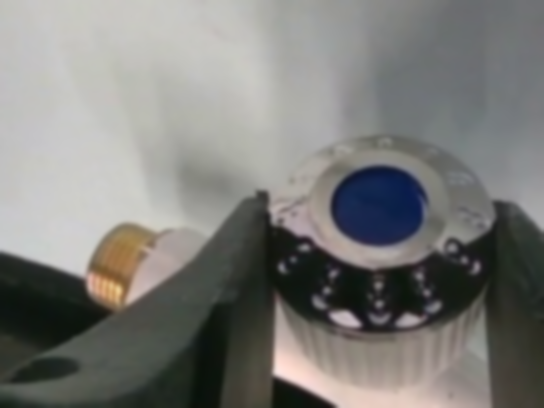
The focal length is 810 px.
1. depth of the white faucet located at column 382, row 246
roughly 12.6 centimeters
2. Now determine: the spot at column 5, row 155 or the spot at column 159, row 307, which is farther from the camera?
the spot at column 5, row 155
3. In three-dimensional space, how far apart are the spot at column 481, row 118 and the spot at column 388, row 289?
roughly 4.6 centimeters
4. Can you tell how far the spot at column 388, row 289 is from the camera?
roughly 12.3 centimeters
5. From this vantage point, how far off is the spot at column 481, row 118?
roughly 15.1 centimeters
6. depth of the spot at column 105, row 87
roughly 20.6 centimeters
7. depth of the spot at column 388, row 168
roughly 13.4 centimeters
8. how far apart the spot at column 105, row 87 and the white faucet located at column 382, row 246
roughly 10.5 centimeters
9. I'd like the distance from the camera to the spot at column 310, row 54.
roughly 16.5 centimeters
